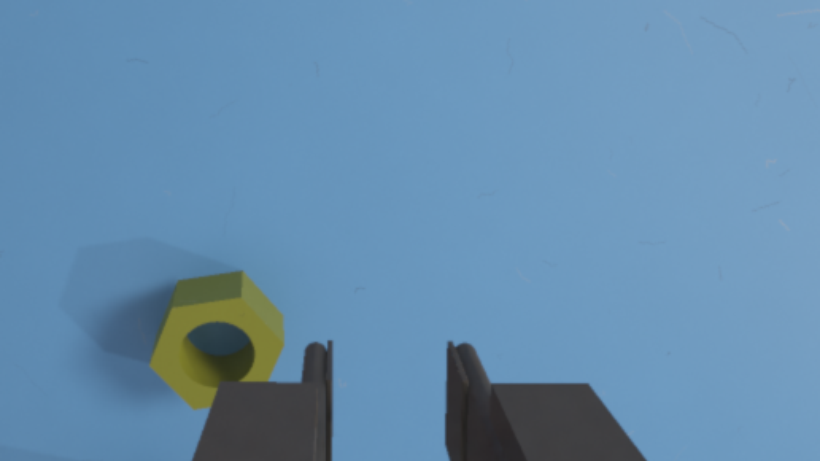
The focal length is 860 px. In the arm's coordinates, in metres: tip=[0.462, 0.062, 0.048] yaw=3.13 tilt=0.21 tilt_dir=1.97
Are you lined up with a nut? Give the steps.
Nut: at (207, 306)
Spot straight below the gripper: (334, 167)
Offset right in the picture ~ -0.042 m
Offset up in the picture ~ -0.038 m
Picture right, in the arm's axes = (cos(yaw), sin(yaw)) = (cos(3.13), sin(3.13)) = (-1.000, 0.012)
Picture up, in the arm's axes = (-sin(yaw), cos(yaw)) = (-0.012, -1.000)
Move = offset right * picture right + offset up * picture up = -0.042 * (-1.000, 0.012) + (-0.038) * (-0.012, -1.000) = (0.042, 0.037) m
New position = tip + move = (0.462, 0.062) + (0.042, 0.037) = (0.504, 0.099) m
Distance to move = sqrt(0.042**2 + 0.037**2) = 0.056 m
Lined up (within 0.02 m)? 0.056 >= 0.02, so no
